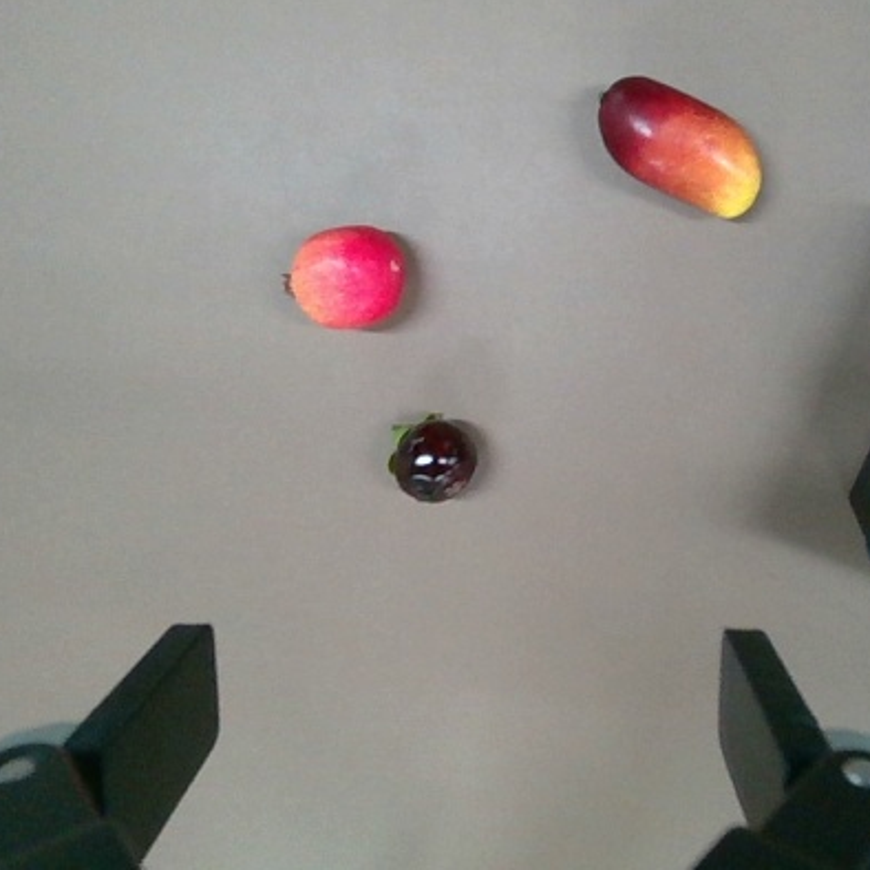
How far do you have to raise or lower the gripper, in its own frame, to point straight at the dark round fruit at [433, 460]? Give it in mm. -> Shift 55 millimeters down.
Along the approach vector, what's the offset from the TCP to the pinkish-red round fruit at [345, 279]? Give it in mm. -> 425 millimeters in the pointing direction.
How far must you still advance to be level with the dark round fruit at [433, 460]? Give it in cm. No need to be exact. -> Approx. 44 centimeters.
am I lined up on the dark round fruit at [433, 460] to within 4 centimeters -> no
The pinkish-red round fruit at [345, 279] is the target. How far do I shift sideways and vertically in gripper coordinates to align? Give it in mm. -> It's 110 millimeters left and 73 millimeters up.
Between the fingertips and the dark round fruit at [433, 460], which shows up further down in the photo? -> The fingertips are further down in the photo.
